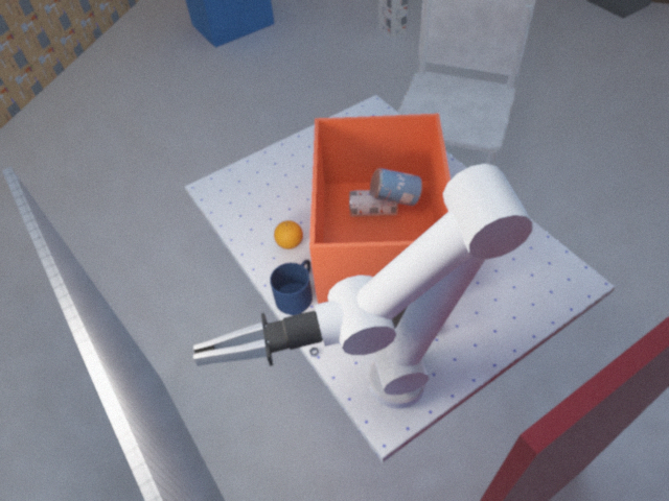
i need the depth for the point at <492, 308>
About 1.24 m.
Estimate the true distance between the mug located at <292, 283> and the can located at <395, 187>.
About 0.33 m.
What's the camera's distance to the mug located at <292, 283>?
About 1.31 m.
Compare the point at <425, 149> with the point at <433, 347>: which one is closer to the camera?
The point at <433, 347>.
